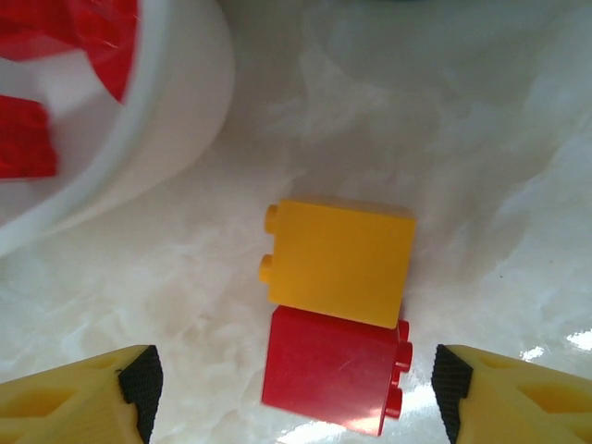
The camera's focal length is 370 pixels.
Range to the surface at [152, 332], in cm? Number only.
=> 16.0
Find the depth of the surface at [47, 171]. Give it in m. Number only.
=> 0.149
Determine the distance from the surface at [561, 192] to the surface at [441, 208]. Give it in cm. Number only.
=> 3.6
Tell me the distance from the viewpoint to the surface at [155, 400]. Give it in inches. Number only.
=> 3.6
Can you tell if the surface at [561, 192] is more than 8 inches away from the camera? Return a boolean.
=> false
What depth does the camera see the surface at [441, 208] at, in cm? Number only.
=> 12.4
